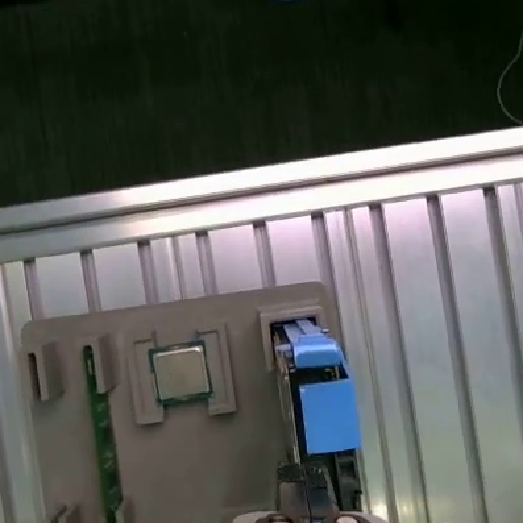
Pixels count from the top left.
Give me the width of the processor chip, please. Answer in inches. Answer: 1.4 inches.
